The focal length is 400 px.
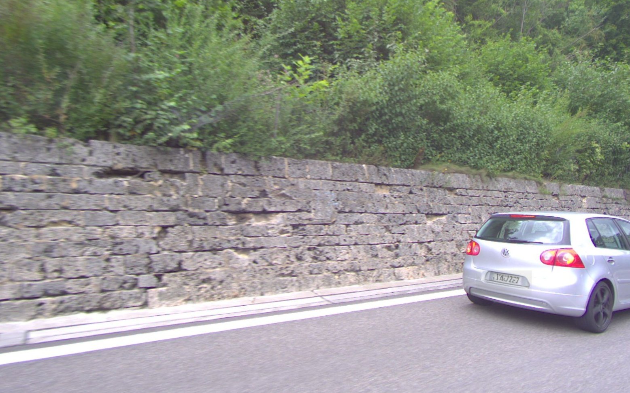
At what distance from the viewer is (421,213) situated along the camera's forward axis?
877 centimetres

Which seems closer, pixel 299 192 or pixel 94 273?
pixel 94 273

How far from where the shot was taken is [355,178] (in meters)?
8.05

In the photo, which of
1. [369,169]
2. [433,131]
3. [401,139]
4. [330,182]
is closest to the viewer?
[330,182]

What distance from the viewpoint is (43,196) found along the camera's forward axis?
490 cm

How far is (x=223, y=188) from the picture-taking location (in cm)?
634

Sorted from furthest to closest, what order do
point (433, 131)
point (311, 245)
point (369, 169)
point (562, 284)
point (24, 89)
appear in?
point (433, 131)
point (369, 169)
point (311, 245)
point (24, 89)
point (562, 284)

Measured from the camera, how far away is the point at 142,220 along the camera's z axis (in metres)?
5.52

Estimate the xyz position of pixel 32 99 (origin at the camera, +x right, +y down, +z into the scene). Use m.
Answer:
(-3.81, -1.26, 5.21)

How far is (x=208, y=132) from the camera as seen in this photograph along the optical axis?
22.8 ft

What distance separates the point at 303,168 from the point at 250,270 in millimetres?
2091

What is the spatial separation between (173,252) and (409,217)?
16.4ft

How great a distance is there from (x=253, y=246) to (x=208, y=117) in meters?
2.39

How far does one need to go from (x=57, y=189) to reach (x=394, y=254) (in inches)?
232

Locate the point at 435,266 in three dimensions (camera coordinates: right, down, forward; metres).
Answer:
(1.52, 0.85, 5.10)

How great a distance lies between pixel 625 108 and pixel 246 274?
50.9 ft

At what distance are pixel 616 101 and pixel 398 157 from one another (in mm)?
11698

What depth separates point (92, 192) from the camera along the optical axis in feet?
17.2

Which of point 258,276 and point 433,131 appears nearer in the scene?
point 258,276

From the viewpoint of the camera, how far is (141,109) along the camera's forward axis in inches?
232

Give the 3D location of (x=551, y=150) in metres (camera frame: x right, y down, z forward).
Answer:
(7.40, -1.39, 12.96)

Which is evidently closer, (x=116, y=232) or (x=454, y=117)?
(x=116, y=232)

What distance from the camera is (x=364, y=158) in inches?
326
